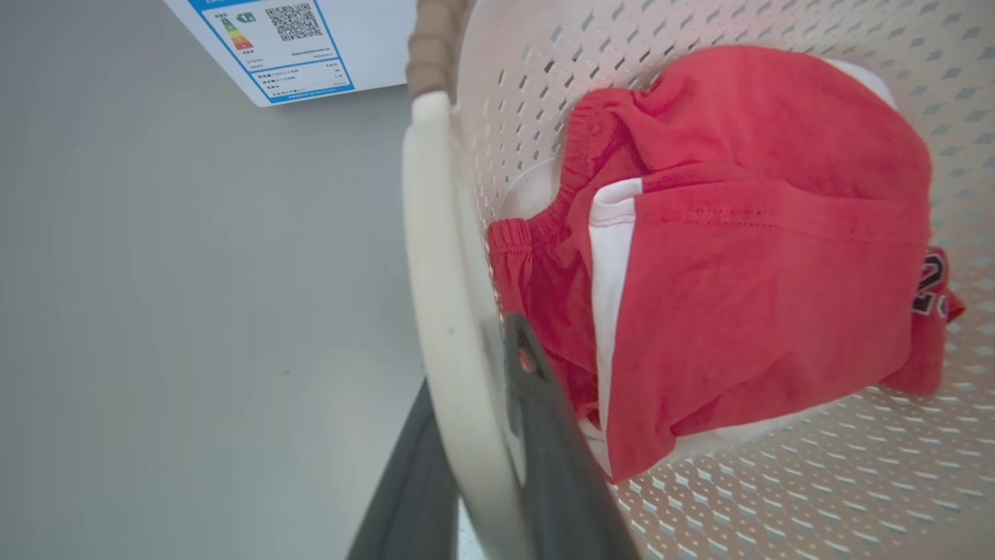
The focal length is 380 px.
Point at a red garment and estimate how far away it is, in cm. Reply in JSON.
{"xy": [779, 160], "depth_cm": 16.2}
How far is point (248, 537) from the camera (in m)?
0.20
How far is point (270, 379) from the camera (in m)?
0.20
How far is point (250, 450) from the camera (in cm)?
20.2
